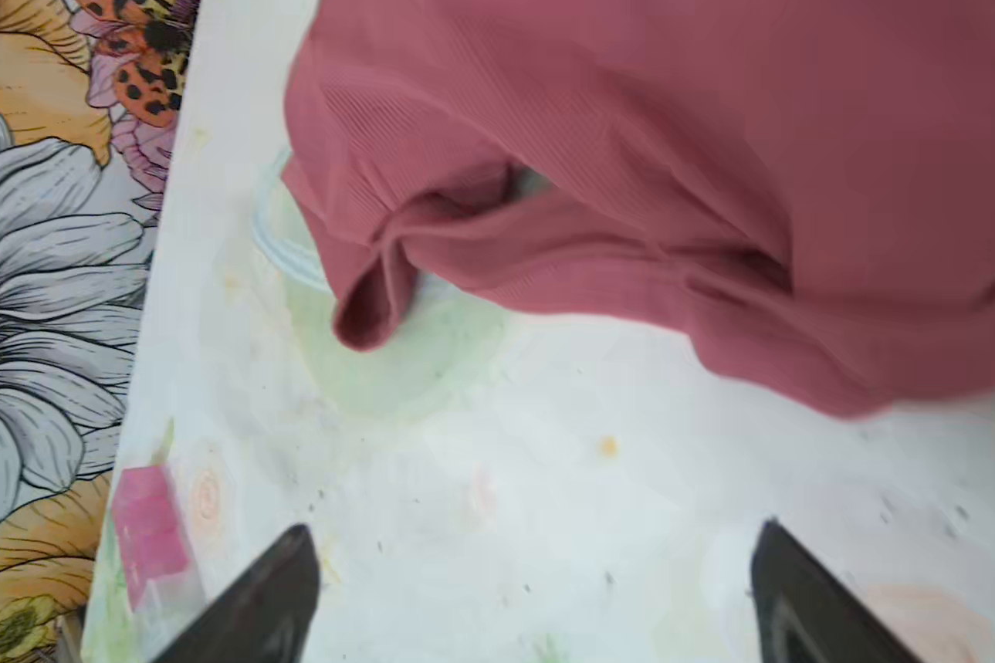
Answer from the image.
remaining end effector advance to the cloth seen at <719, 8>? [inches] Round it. 3 in
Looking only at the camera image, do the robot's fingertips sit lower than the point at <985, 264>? yes
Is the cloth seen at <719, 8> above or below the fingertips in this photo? above
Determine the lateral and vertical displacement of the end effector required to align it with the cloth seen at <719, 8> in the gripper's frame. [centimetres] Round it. right 4 cm and up 8 cm
